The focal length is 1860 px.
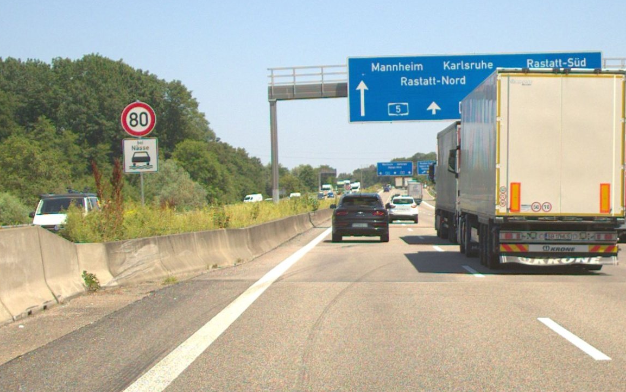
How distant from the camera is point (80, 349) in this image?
18751 mm

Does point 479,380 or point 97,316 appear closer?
point 479,380

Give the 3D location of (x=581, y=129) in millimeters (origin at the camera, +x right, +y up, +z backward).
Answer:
(5073, 1248, -35063)

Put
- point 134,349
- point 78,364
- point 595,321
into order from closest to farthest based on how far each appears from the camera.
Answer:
point 78,364, point 134,349, point 595,321

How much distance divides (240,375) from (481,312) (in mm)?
9153

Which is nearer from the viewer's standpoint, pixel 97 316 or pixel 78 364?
pixel 78 364

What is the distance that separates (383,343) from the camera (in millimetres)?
19585

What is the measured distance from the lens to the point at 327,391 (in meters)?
14.9

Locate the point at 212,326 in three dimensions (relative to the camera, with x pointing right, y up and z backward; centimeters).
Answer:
(-118, -152, -2181)

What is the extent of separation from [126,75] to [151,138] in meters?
1.47

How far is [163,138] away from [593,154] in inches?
391

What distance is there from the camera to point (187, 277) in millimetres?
32862

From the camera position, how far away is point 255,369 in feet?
54.6

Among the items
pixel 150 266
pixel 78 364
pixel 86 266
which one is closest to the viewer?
pixel 78 364

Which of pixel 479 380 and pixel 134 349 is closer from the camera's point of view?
pixel 479 380

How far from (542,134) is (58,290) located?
12087mm

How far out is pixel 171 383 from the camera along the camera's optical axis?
1548 cm

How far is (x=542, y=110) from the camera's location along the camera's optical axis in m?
35.1

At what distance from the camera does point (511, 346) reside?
19.2 meters

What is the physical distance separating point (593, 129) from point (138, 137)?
1023 cm

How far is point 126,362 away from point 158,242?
57.1 feet

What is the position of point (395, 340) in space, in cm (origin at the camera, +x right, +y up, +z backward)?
(88, -154, -1997)

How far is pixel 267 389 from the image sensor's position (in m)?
15.0
